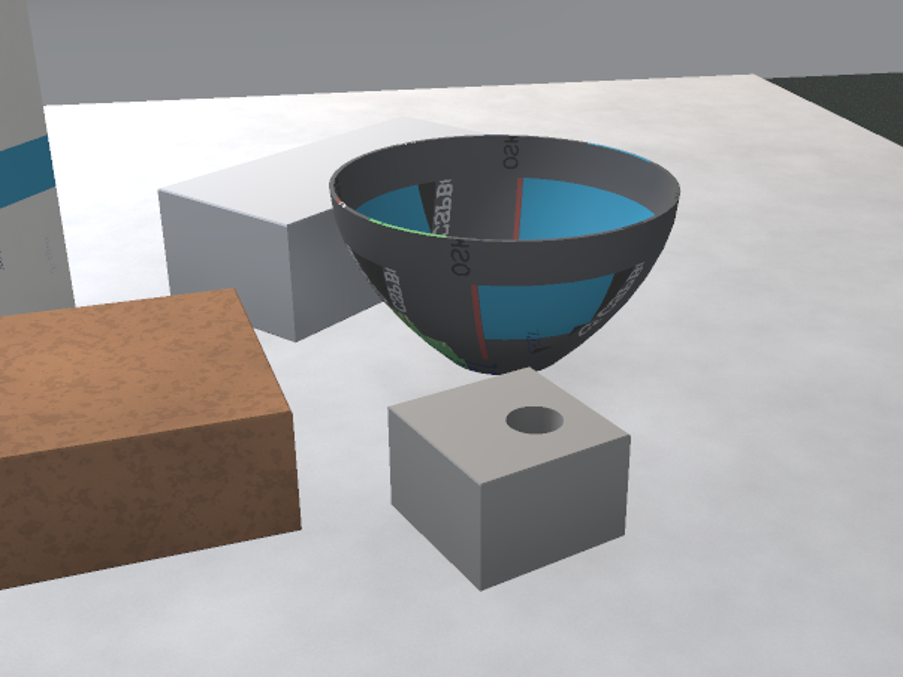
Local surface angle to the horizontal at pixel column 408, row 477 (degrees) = 90
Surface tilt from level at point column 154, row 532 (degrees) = 90
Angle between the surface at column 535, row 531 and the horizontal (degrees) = 90
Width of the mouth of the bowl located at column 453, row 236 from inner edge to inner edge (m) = 0.15
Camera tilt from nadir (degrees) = 65
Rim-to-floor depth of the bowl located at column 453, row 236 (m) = 0.08
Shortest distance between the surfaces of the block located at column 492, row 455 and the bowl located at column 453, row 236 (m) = 0.04
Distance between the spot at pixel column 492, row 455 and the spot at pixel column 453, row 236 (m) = 0.11
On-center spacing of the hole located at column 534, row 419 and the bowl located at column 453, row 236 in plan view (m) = 0.15
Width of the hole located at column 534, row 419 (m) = 0.02
